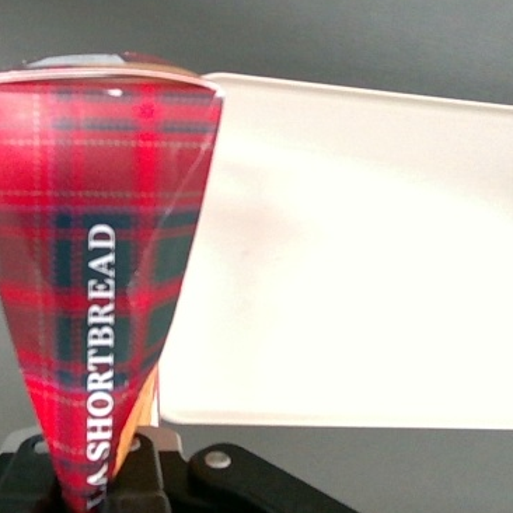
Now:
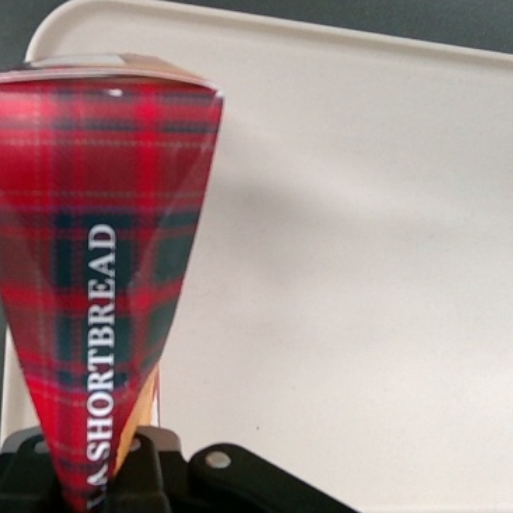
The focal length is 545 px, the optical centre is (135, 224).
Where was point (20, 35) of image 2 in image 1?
hidden
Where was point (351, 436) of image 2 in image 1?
[376, 356]
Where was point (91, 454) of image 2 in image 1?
moved
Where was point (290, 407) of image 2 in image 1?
[335, 334]
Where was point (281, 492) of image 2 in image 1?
on the gripper
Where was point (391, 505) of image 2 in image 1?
[405, 406]
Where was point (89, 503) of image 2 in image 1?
on the gripper
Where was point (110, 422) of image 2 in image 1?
moved
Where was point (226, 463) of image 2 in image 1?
on the gripper
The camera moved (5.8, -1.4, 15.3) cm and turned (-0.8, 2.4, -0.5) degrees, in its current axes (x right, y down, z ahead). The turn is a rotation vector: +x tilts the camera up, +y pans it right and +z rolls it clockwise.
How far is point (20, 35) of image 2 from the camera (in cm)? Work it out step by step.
Match in image 1: hidden, so can't triangulate
Depth ~ 23.5 cm
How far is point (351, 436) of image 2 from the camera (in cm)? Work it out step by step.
Match in image 1: (376, 356)
Lens distortion: small
Corrected for the turn = (376, 356) rotated by (0.8, -2.4, 0.5) degrees = (347, 348)
Disparity in y = 348 - 436 = -88 px
Pixels from centre = 348 - 224 = 124 px
Depth = (focal length * move down - pixels from centre * move ahead) / disparity = (545 * (-1.4) - 124 * 15.3) / (-88) = (-763 - 1897.2) / (-88) = -2660.2 / (-88) = 30.2 cm
